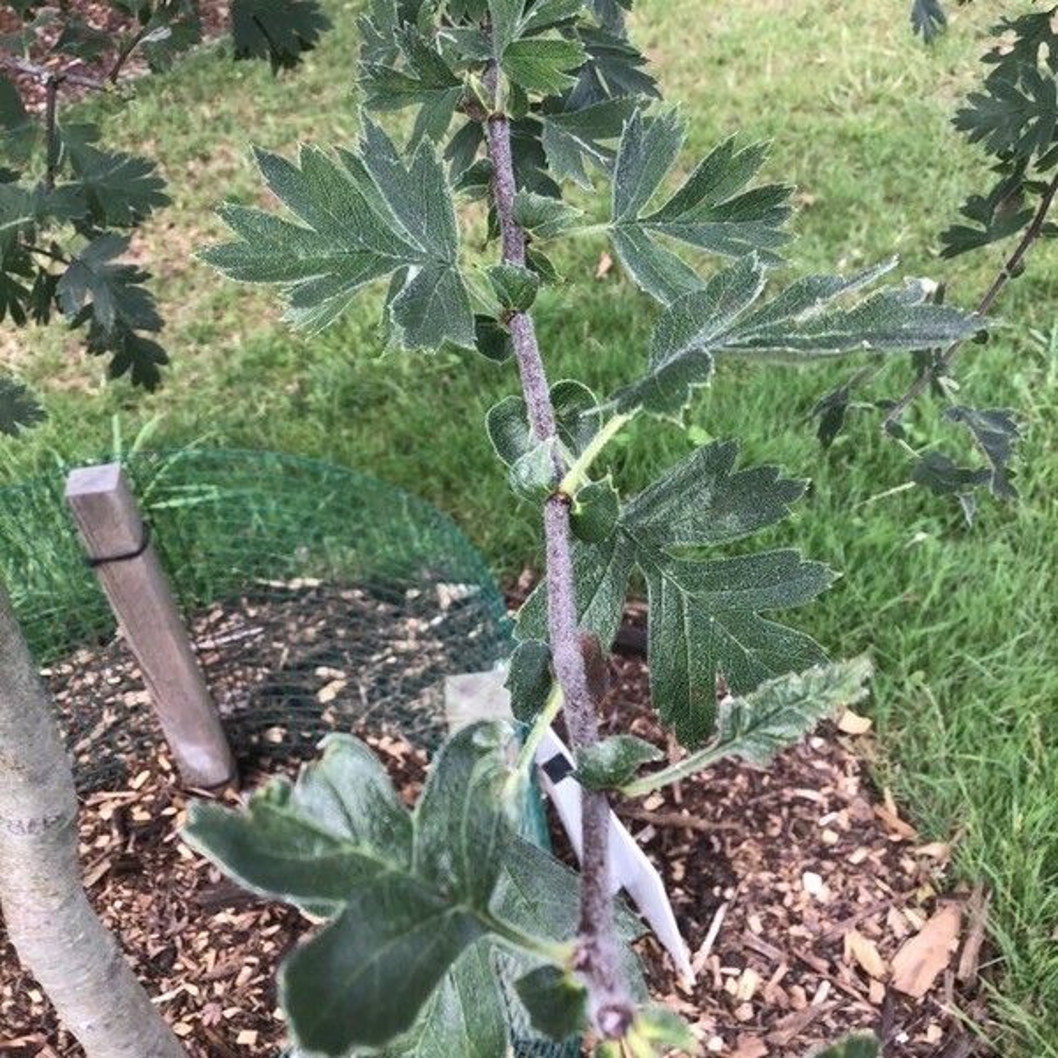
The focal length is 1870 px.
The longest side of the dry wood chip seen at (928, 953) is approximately 0.1 m.
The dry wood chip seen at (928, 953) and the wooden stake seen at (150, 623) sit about 0.8 m from each other.
